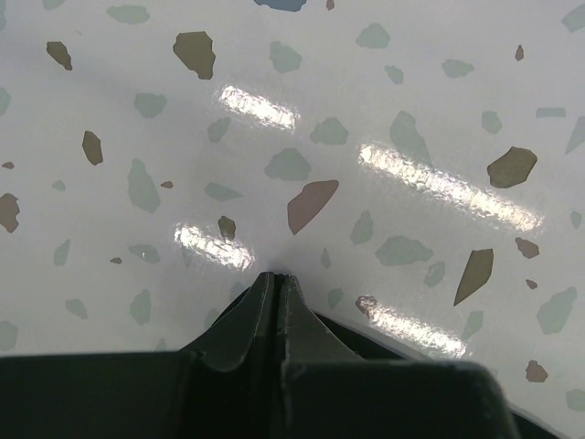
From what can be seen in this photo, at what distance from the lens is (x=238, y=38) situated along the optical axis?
0.445 ft

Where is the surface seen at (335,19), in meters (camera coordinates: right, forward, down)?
(0.014, 0.132, -0.076)

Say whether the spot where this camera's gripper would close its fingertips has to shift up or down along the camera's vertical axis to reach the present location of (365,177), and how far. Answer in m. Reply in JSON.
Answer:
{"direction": "up", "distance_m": 0.042}

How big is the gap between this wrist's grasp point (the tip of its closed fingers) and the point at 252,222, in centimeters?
2.7

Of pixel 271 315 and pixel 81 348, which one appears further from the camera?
pixel 81 348

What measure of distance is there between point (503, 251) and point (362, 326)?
6.5cm

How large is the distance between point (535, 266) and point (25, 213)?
21.8 centimetres

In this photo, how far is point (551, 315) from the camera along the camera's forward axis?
0.147 metres

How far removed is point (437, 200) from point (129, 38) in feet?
0.450

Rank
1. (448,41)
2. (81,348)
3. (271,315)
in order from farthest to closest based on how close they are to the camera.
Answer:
(81,348) > (448,41) > (271,315)

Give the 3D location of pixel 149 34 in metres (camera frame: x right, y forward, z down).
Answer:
(-0.058, 0.137, -0.073)

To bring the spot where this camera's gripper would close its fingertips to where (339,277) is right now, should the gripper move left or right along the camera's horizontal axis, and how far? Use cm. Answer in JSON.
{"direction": "right", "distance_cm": 2.5}

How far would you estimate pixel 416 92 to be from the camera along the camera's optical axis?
0.135 metres

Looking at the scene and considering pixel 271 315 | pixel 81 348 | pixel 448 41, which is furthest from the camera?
pixel 81 348

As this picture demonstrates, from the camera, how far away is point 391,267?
148 millimetres

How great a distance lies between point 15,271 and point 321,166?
14.5 cm

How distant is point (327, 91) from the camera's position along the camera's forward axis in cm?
13.7

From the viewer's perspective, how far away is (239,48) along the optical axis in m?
0.136

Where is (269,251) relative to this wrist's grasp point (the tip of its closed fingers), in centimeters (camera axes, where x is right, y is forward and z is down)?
(-0.4, 0.2, -1.2)

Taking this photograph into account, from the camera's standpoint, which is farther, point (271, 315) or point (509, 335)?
point (509, 335)

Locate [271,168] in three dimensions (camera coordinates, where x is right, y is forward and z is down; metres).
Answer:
(-0.011, 0.144, -0.022)

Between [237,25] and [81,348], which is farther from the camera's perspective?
[81,348]

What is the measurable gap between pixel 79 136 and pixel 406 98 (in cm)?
13.3

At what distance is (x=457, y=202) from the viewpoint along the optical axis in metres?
0.141

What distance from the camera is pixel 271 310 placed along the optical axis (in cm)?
10.3

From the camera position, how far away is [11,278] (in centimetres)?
16.0

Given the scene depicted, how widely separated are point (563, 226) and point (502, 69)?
66 millimetres
